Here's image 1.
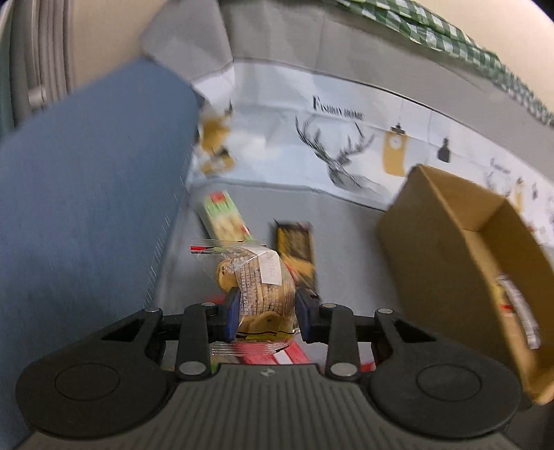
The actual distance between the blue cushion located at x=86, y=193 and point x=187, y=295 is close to 15.5 centimeters.
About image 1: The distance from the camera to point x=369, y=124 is 49.5 centimeters.
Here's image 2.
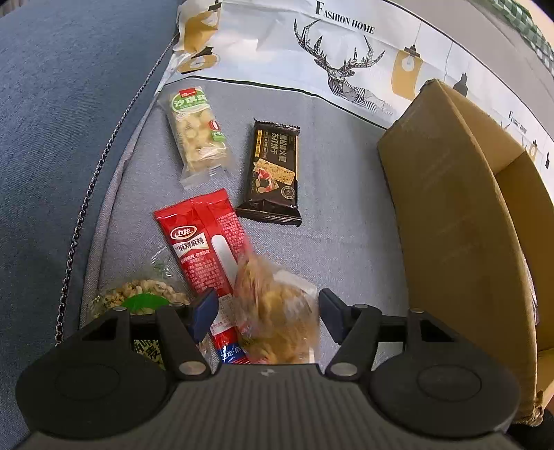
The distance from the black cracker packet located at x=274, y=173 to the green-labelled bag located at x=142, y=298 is 14.8 centimeters.
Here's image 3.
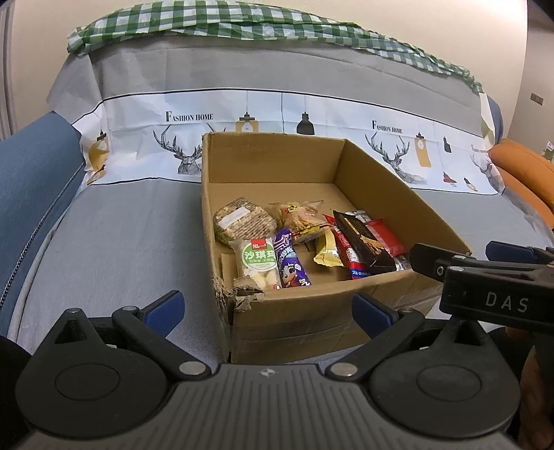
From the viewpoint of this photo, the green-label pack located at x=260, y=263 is 27.5 centimeters away.
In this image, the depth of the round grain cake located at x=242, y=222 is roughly 34.5 centimeters.
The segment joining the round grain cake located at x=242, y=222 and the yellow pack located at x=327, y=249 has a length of 11.7 centimeters.
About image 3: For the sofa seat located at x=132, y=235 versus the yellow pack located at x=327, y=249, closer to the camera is the yellow pack.
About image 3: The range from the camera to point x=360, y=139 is 71.1 centimeters.
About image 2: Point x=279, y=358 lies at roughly 12.3 centimeters from the camera.
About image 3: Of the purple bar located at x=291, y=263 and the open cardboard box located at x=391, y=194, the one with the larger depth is the open cardboard box.
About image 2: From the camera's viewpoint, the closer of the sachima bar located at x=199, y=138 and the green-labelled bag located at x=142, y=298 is the green-labelled bag.
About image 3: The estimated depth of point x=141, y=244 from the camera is 35.6 centimeters.
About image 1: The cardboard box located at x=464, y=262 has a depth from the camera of 20.4 centimeters.
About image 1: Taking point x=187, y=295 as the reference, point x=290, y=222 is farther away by 9.1 centimeters.
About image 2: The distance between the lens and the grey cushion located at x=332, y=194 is 25.1 centimeters.
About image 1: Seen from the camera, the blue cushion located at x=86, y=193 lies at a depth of 12.8 centimeters.
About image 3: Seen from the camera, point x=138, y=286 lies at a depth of 29.8 centimeters.
